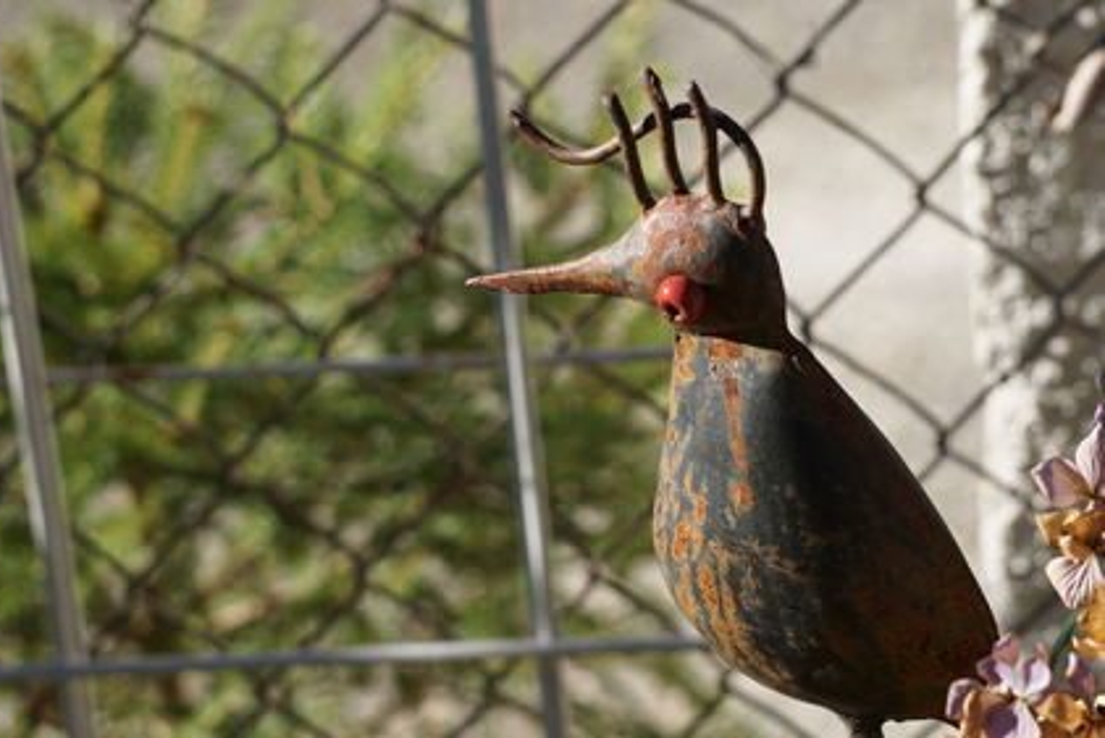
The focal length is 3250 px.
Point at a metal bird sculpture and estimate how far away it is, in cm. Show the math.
Position in the image: (772, 453)
Opposite edges: (604, 101), (898, 715)
Apparent span = sqrt((898 - 604)^2 + (715 - 101)^2) = 681 px
True span ≈ 26.0 cm
Depth = focal length * true span / apparent span = 3250 * 26.0 / 681 = 124.1 cm
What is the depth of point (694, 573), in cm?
126.6
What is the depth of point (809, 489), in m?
1.233
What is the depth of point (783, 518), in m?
1.236
